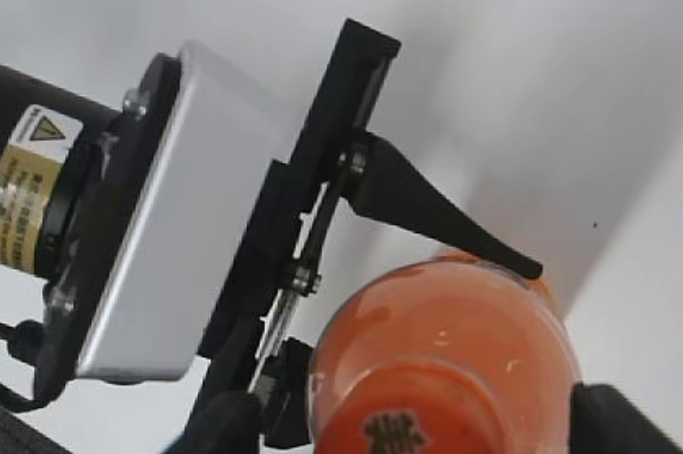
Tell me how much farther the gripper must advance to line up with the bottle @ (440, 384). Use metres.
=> To be level with the bottle @ (440, 384), the gripper must still advance 0.007 m.
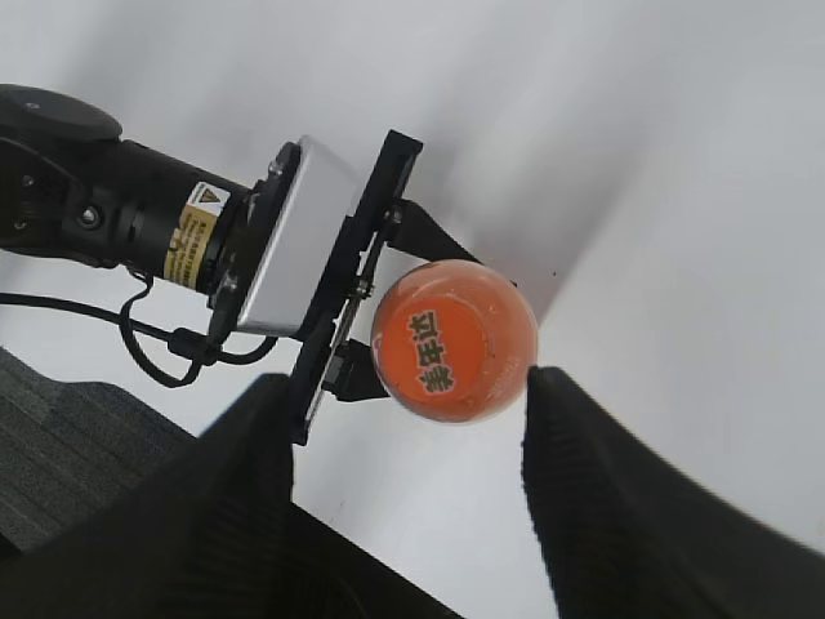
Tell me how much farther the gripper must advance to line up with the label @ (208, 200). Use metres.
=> To be level with the label @ (208, 200), the gripper must still advance 0.186 m.
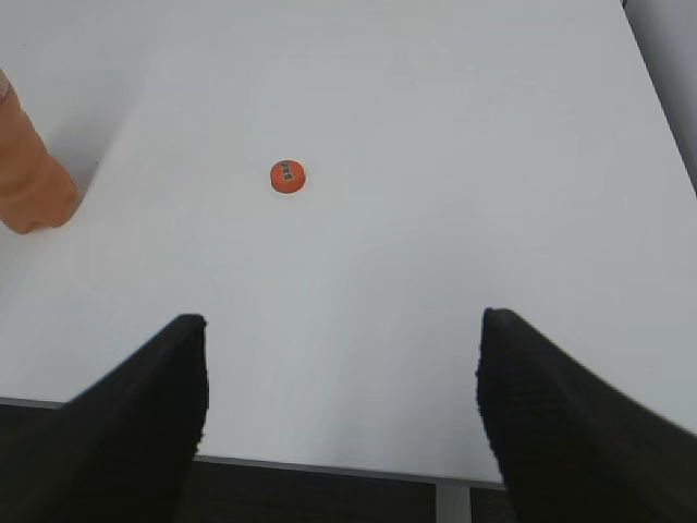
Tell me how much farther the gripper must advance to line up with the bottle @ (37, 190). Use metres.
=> To be level with the bottle @ (37, 190), the gripper must still advance 0.295 m.
